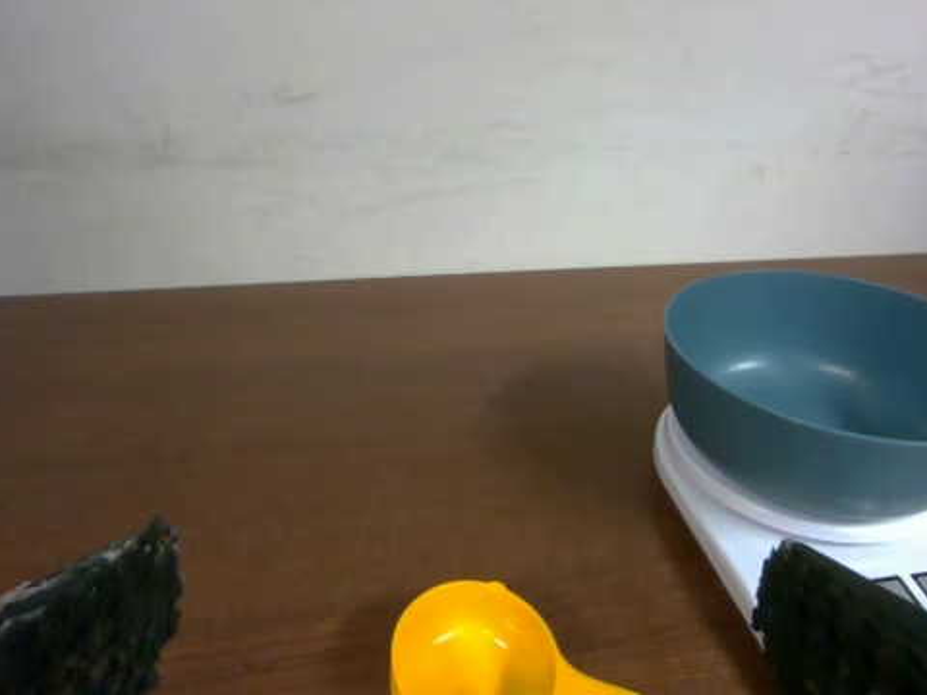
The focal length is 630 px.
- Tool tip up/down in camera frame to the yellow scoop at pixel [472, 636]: down
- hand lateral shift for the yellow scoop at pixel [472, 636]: 0.3 cm left
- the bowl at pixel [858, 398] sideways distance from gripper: 22.3 cm right
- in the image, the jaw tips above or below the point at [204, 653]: above
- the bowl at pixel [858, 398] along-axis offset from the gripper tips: 24.7 cm
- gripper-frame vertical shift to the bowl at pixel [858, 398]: 11.6 cm down
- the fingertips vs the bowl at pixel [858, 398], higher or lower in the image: lower
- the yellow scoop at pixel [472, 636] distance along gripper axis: 10.5 cm
